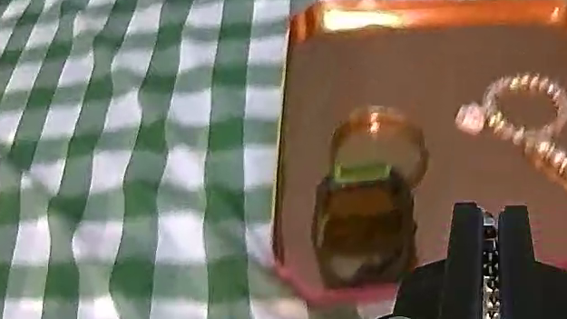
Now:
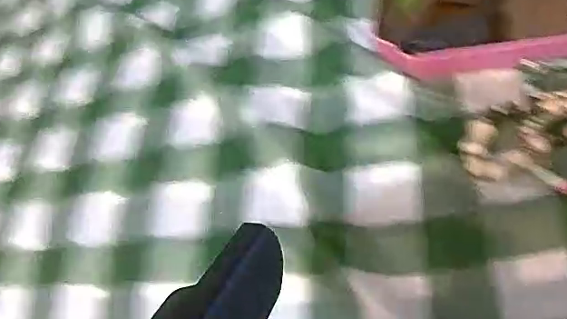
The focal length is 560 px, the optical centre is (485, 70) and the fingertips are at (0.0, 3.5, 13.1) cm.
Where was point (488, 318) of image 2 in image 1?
out of view
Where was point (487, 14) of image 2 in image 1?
[383, 234]
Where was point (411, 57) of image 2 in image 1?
[310, 287]
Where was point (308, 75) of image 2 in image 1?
[204, 290]
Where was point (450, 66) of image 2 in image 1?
[348, 298]
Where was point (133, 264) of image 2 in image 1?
out of view
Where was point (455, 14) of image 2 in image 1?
[352, 235]
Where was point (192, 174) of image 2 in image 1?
out of view
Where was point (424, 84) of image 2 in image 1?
[321, 311]
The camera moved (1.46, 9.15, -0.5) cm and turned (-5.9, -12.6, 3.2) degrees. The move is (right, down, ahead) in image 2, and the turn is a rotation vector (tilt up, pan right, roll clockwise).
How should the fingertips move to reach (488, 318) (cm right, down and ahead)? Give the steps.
Same point in image 1: out of view, so can't triangulate
Estimated depth ~ 20.1 cm
Right of the camera ~ 0.1 cm
Down from the camera ~ 9.6 cm
From the fingertips = (right, down, depth) - fingertips = (0.1, 9.6, 20.1) - (0.0, 3.5, 13.1) = (0.1, 6.1, 7.0) cm
Between the fingers? no
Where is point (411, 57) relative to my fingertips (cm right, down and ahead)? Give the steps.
Same point in image 1: (310, 287)
Lens distortion: too large to triangulate
Estimated depth ~ 28.2 cm
Right of the camera = (x - centre x) * depth / focal length = (411 - 485) * 28.2 / 560 = -3.7 cm
Down from the camera = (y - centre y) * depth / focal length = (57 - 70) * 28.2 / 560 = -0.7 cm
From the fingertips = (right, down, depth) - fingertips = (-3.7, -0.7, 28.2) - (0.0, 3.5, 13.1) = (-3.7, -4.2, 15.1) cm
Between the fingers? no
